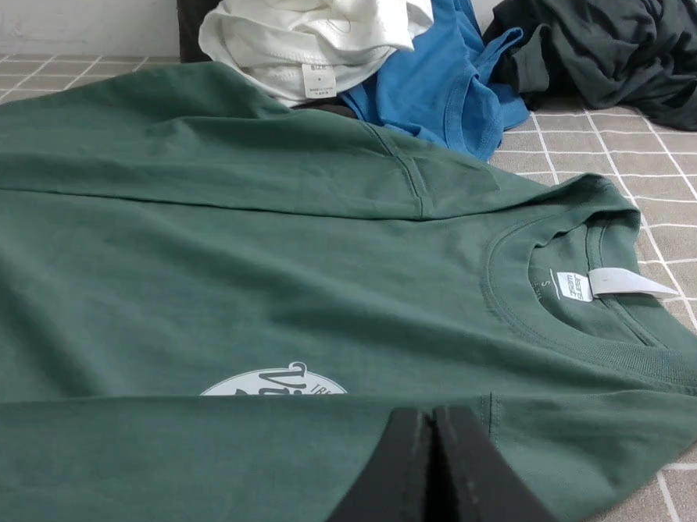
The real-world distance between pixel (x=412, y=335) and pixel (x=326, y=30) is approximately 31.3 cm.
Pixel (x=326, y=30) lies at roughly 57.6 cm from the camera.
Measured from the camera, the closer of pixel (x=412, y=335) and pixel (x=390, y=214) is pixel (x=412, y=335).
The camera is separated from pixel (x=119, y=506) by 28.6 cm.
